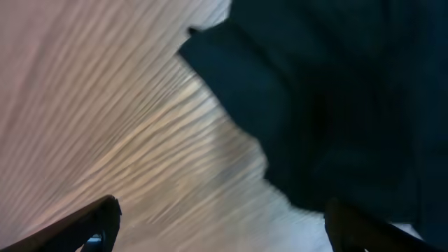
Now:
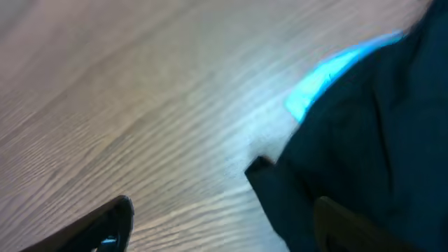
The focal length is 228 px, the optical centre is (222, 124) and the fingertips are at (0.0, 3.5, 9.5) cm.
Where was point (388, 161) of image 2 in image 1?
out of view
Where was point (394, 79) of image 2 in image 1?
out of view
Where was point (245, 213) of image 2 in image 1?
[198, 122]
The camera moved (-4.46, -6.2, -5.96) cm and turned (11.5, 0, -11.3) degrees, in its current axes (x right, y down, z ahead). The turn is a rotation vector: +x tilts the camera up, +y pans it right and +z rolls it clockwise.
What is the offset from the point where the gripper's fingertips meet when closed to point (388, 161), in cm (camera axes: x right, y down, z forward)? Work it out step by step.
In image 1: out of view, so can't triangulate
Depth by eye: about 17.4 cm
Right of the camera: about 12.9 cm
Down from the camera: about 2.8 cm
Offset = (right, down, depth) - fingertips = (12.9, 2.8, 17.4) - (0.0, 3.5, 9.5) = (12.9, -0.7, 7.9) cm
Between the fingers? no
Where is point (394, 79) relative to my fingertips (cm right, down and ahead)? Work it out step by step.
In image 1: out of view, so can't triangulate
Depth by eye: about 17.4 cm
Right of the camera: about 13.3 cm
Down from the camera: about -3.5 cm
Offset = (right, down, depth) - fingertips = (13.3, -3.5, 17.4) - (0.0, 3.5, 9.5) = (13.3, -7.0, 7.9) cm
Between the fingers? no
